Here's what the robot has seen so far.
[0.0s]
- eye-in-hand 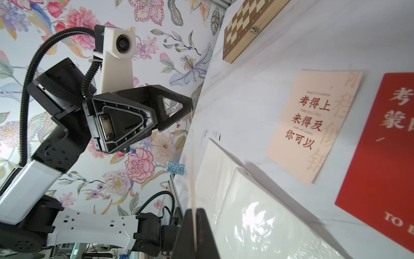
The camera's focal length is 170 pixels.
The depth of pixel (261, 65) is 38.8 centimeters.
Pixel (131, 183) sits 78.2 centimeters from the camera.
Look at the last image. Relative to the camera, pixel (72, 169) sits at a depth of 68.9 centimeters.
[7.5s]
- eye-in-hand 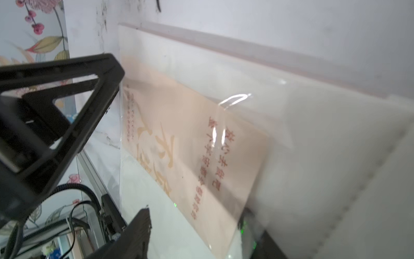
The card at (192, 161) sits 11.3 centimeters from the camera.
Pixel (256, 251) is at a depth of 8.2 centimeters.
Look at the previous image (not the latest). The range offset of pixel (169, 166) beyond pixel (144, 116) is 49.8 centimeters.
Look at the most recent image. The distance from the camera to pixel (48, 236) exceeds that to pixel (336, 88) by 40.7 centimeters.
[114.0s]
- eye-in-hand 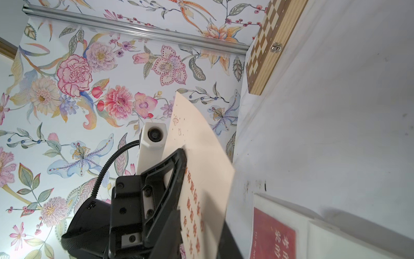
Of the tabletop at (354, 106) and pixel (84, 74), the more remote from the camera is pixel (84, 74).
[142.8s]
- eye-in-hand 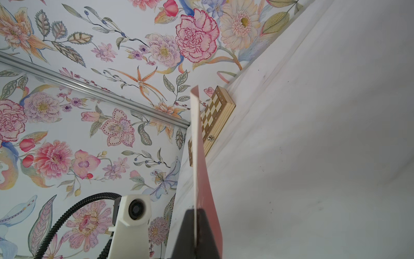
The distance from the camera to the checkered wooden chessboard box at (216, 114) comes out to 52.1 centimeters.
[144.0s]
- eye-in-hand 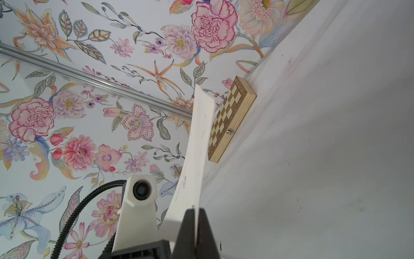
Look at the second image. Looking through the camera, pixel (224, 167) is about 9.7 centimeters away.
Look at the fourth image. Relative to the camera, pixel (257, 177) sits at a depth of 33.7 centimeters.
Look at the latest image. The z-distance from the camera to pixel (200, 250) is 7.0 centimeters.
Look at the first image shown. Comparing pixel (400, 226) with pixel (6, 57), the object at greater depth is pixel (6, 57).
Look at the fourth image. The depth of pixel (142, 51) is 56.2 centimeters.
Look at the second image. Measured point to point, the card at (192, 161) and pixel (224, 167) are 2.5 centimeters apart.
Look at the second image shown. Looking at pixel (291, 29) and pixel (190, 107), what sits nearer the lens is pixel (291, 29).
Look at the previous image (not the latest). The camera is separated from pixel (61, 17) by 47.7 centimeters.
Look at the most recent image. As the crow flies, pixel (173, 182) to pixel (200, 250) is 72.4 centimeters.
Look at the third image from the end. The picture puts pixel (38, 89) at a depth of 63.9 centimeters.
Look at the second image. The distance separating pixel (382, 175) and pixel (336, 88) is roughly 2.8 centimeters.
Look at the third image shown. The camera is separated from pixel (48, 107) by 63.8 centimeters.
